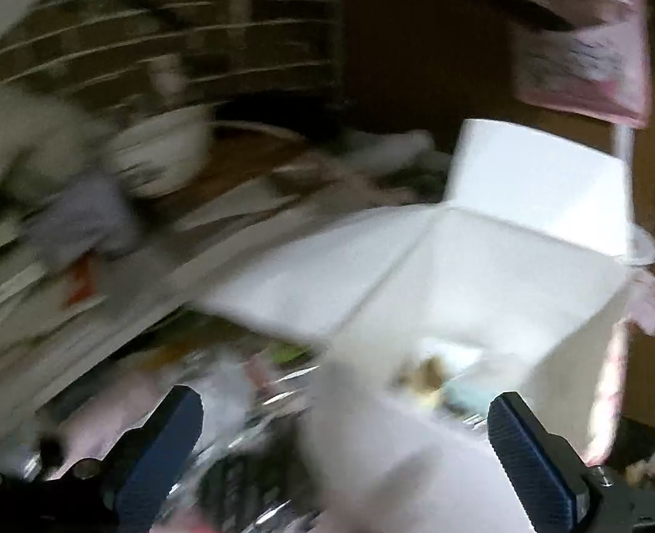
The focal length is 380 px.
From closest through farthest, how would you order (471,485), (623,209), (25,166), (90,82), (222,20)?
(471,485) → (623,209) → (25,166) → (90,82) → (222,20)

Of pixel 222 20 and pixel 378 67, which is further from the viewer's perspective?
pixel 378 67

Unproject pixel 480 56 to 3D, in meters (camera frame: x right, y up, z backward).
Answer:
(0.226, 0.321, -0.477)

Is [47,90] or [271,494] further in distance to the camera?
[47,90]

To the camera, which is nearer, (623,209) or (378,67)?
(623,209)

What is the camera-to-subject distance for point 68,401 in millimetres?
264

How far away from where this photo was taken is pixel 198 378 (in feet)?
1.048

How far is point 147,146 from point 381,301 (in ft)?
0.777

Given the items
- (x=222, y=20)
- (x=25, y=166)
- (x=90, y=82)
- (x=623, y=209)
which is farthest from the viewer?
(x=222, y=20)

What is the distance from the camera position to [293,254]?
24.1 centimetres

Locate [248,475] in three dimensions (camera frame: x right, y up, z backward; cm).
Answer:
(-5.6, -14.5, -23.3)

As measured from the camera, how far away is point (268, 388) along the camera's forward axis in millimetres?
319

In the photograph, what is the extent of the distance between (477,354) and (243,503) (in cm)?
22.4

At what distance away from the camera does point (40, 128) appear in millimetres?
309

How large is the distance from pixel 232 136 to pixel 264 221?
14.7cm

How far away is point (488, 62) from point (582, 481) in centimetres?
57.1

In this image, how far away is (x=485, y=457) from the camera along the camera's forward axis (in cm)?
12.6

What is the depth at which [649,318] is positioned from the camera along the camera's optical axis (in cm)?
33.3

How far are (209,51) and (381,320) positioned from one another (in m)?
0.576

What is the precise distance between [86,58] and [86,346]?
1.470 feet

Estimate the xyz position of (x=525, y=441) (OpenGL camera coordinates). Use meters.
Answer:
(0.051, -0.044, -0.080)

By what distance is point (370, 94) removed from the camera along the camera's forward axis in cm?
68.6

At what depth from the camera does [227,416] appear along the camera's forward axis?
29.4 cm
